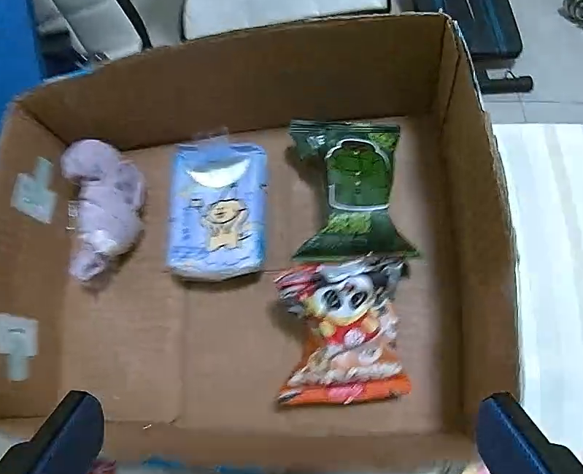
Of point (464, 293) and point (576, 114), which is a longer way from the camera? point (576, 114)
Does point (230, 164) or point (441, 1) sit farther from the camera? point (441, 1)
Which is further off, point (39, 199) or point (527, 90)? point (527, 90)
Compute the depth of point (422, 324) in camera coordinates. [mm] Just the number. 289
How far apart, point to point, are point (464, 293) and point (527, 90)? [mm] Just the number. 1079
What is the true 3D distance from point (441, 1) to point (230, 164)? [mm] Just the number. 1106
